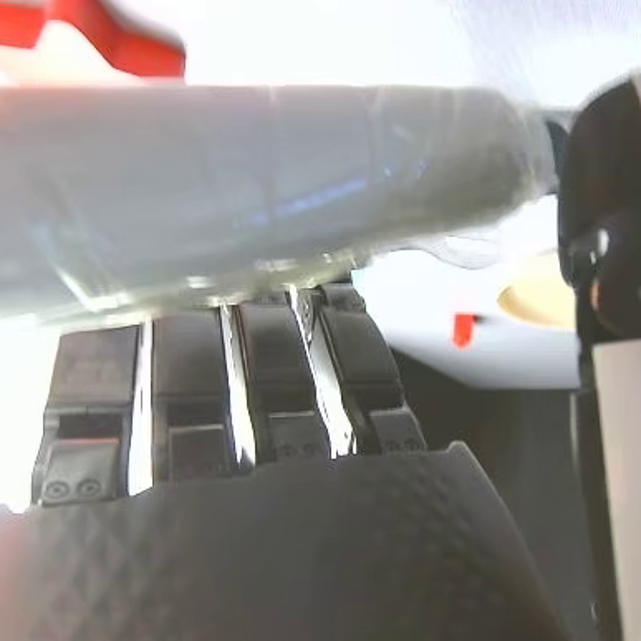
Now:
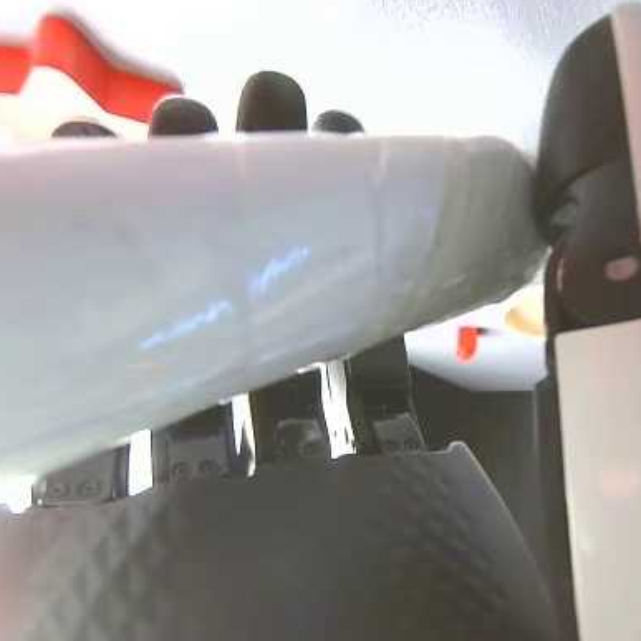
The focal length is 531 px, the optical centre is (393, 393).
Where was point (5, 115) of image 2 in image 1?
[19, 68]
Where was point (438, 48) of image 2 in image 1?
[417, 12]
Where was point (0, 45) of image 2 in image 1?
[19, 5]
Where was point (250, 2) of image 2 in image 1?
out of view
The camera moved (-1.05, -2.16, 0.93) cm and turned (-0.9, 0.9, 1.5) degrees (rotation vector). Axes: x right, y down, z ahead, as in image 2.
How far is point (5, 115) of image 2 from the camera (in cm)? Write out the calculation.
Match in image 1: (19, 68)
Lens distortion: too large to triangulate
Estimated depth ≈ 14.8 cm
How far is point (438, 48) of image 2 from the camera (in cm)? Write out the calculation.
Match in image 1: (417, 12)
Lens distortion: too large to triangulate
Estimated depth ≈ 14.2 cm
